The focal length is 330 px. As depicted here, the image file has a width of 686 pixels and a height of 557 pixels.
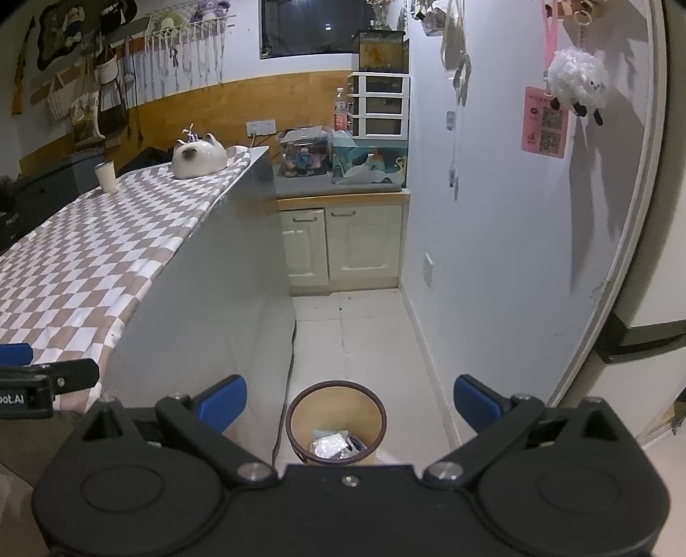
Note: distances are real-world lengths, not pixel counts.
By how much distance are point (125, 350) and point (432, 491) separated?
0.328 meters

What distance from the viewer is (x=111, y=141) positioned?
61.07 inches

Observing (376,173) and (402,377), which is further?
(376,173)

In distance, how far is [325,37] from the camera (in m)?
1.472

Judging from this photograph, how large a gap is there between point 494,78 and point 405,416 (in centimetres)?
100.7

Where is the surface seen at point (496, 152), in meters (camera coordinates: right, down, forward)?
(0.315, -0.267, 0.589)

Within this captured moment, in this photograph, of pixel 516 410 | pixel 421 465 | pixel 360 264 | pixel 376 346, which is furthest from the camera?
pixel 360 264

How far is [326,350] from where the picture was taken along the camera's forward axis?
1285 mm

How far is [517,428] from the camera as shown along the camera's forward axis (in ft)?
0.219

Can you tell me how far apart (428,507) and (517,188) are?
24.08 inches

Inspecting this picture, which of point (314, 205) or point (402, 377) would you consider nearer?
point (402, 377)

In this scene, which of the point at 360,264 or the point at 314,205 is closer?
the point at 314,205

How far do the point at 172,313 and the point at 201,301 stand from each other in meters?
0.106

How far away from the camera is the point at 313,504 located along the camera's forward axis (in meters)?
0.045

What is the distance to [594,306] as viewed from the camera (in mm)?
342

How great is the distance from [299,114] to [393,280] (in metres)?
1.052

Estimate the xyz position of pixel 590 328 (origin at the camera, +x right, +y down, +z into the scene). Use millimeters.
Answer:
(343, 64, 353)

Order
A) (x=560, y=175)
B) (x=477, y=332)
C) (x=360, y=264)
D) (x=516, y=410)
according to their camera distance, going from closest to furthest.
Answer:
1. (x=516, y=410)
2. (x=560, y=175)
3. (x=477, y=332)
4. (x=360, y=264)

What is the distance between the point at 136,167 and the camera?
1336mm

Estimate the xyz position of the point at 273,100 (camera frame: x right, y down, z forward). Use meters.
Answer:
(-0.393, -0.999, 1.602)

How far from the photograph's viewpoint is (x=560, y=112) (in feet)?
1.109

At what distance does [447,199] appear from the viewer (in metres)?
0.915

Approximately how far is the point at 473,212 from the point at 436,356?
0.550 metres
